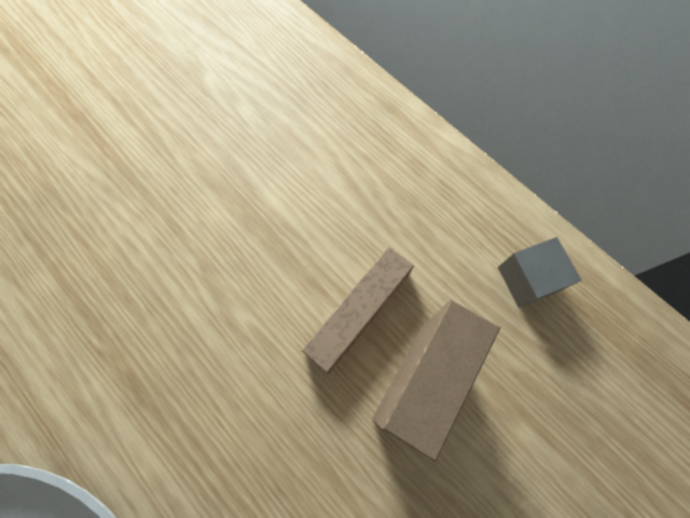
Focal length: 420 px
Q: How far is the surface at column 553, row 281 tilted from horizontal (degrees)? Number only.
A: 0
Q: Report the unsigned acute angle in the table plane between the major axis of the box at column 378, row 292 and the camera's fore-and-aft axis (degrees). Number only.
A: 42
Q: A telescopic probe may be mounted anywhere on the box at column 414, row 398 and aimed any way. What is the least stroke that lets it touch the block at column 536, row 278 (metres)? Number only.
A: 0.053
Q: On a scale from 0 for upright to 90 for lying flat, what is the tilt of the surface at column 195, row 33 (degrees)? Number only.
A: 90
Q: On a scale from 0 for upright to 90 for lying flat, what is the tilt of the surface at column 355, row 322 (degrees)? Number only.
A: 90
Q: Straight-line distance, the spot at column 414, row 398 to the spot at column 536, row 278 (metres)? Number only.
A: 0.128
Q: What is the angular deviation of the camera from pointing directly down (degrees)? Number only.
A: 18
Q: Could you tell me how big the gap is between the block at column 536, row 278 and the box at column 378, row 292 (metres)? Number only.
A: 0.063
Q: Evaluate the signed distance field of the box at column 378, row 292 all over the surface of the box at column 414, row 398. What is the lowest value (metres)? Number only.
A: 0.029
